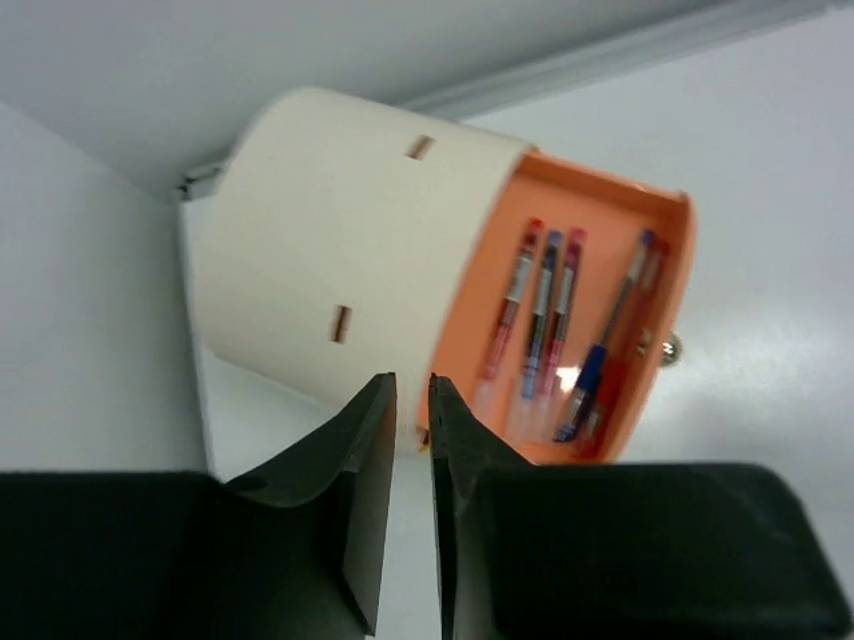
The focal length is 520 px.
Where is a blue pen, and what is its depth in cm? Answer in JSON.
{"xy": [582, 394], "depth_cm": 32.2}
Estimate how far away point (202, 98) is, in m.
0.56
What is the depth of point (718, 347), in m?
0.48
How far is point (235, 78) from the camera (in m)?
0.54
